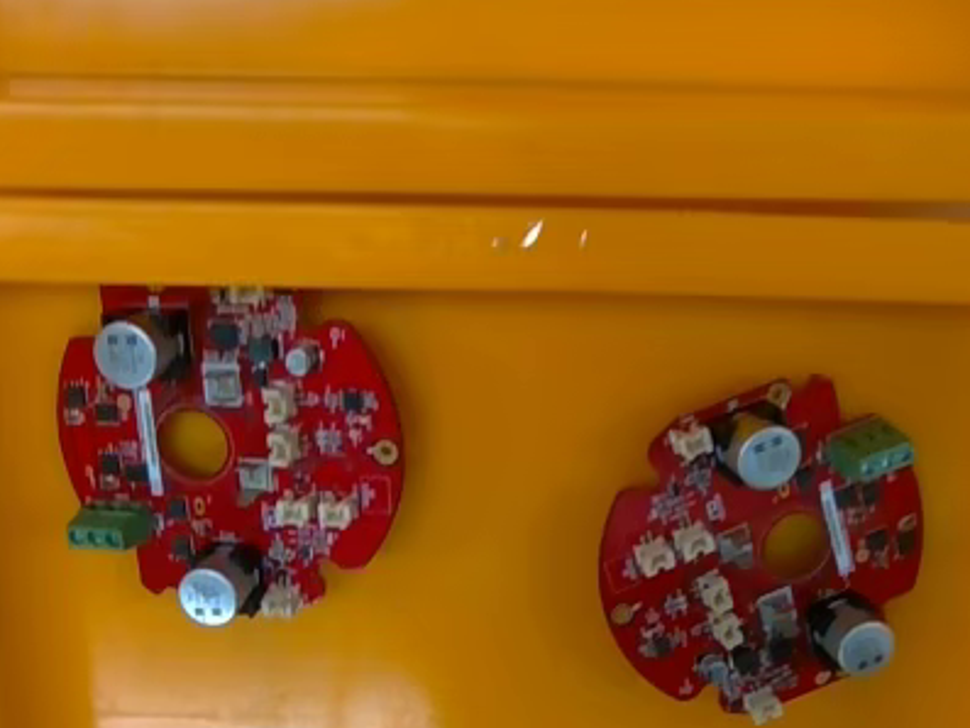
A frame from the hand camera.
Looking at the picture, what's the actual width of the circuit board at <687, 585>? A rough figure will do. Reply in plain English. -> 88 mm
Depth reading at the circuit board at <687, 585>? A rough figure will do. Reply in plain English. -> It's about 251 mm away.
